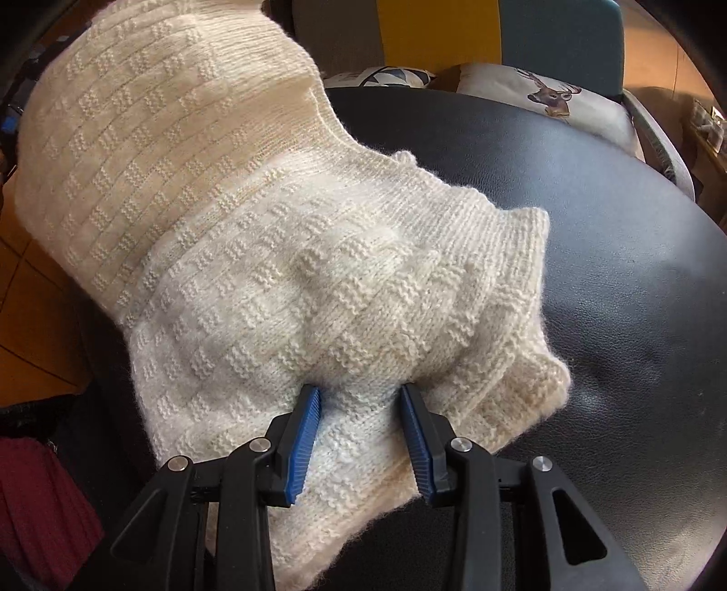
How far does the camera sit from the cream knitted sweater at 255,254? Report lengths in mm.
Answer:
134
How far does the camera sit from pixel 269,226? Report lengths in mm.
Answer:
139
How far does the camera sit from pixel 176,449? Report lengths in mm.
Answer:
107
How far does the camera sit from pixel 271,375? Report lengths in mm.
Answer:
115
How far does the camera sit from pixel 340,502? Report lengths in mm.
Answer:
89
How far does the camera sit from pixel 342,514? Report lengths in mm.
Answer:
87
